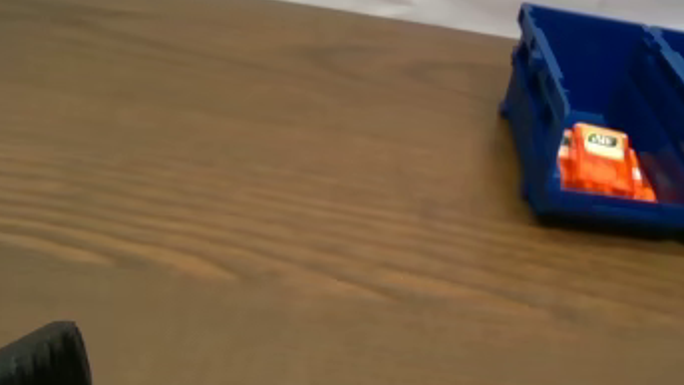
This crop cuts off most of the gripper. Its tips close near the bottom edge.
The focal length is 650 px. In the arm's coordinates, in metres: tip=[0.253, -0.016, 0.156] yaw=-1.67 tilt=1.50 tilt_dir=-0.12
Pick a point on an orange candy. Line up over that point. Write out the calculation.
Orange candy: pixel (605, 160)
Spot straight below the gripper: below the picture
Offset right in the picture ≈ 0.144 m
Offset up in the picture ≈ 0.278 m
Picture right, in the arm's axes = (cos(yaw), sin(yaw)) = (cos(-1.67), sin(-1.67)) = (-0.099, -0.995)
Picture up, in the arm's axes = (-sin(yaw), cos(yaw)) = (0.995, -0.099)
Move = offset right × picture right + offset up × picture up = 0.144 × (-0.099, -0.995) + 0.278 × (0.995, -0.099) = (0.262, -0.171) m
Target = tip + move = (0.253, -0.016) + (0.262, -0.171) = (0.515, -0.187) m
Distance to move = √(0.262² + (-0.171)²) = 0.313 m
Lined up already (within 0.02 m)? 0.313 ≥ 0.02, so no
